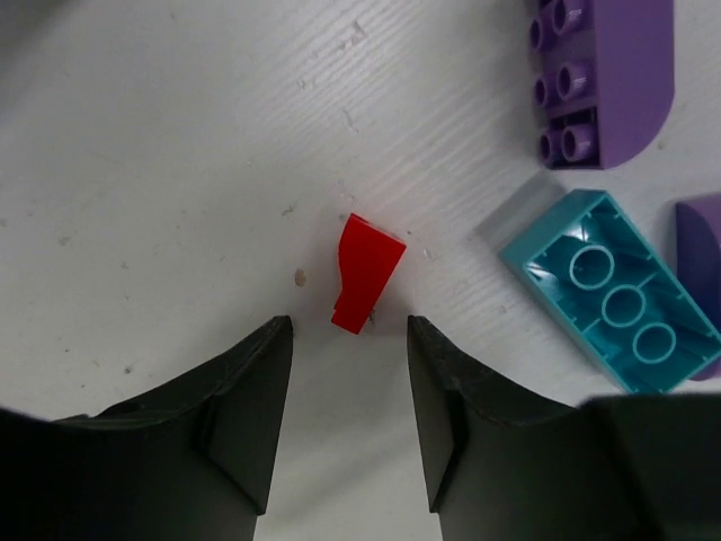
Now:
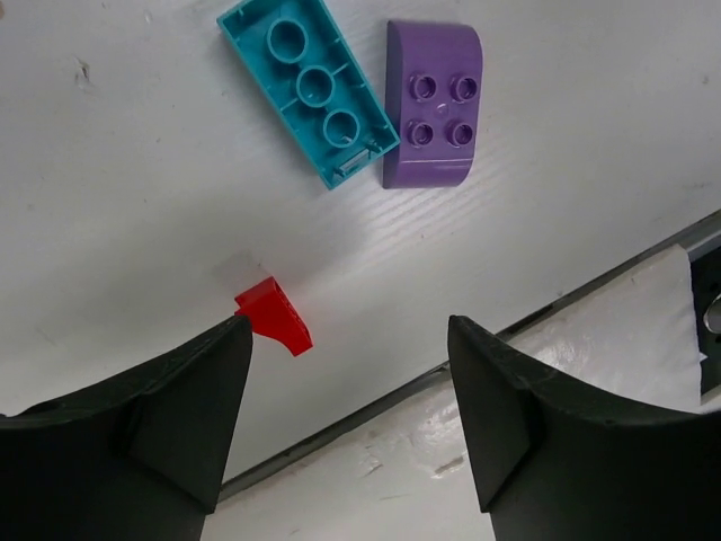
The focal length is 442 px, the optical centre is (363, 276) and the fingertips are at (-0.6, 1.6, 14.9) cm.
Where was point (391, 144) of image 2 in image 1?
[717, 352]
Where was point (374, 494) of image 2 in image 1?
out of view
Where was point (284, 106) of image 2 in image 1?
[585, 329]
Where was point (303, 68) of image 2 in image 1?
[609, 290]
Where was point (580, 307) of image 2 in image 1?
out of view
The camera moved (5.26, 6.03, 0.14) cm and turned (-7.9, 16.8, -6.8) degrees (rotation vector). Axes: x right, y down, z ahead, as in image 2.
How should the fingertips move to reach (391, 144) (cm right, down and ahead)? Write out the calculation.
In image 1: (717, 352)
Lens distortion: small
Corrected for the turn = (717, 352) rotated by (7.9, -16.8, 6.8) degrees = (531, 310)
Shift in y = 310 - 144 = 166 px
Pixels from centre = 310 - 276 = 34 px
Depth = (focal length * move down - pixels from centre * move ahead) / shift = (442 * 6.03 - 34 * 0.14) / 166 = (2665.26 - 4.76) / 166 = 2660.5 / 166 = 16.0 cm
Right of the camera = (x - centre x) * depth / focal length = (391 - 363) * 16.0 / 442 = 1.0 cm
Down from the camera = (y - centre y) * depth / focal length = (144 - 276) * 16.0 / 442 = -4.8 cm
From the fingertips = (right, down, depth) - fingertips = (1.0, -4.8, 16.0) - (-0.6, 1.6, 14.9) = (1.6, -6.4, 1.1) cm
Between the fingers? no
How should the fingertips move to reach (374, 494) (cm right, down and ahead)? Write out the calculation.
In image 1: out of view, so can't triangulate
Depth by eye ≈ 25.0 cm
Right of the camera = (x - centre x) * depth / focal length = (374 - 363) * 25.0 / 442 = 0.6 cm
Down from the camera = (y - centre y) * depth / focal length = (494 - 276) * 25.0 / 442 = 12.3 cm
From the fingertips = (right, down, depth) - fingertips = (0.6, 12.3, 25.0) - (-0.6, 1.6, 14.9) = (1.2, 10.7, 10.1) cm
Between the fingers? no
